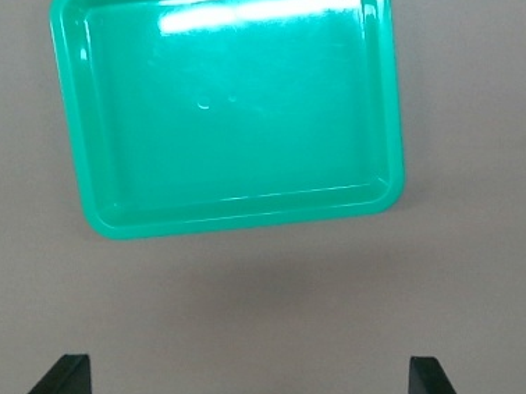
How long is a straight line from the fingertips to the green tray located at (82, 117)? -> 0.437 meters.
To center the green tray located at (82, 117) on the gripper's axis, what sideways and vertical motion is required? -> 0.194 meters left; 0.076 meters up.
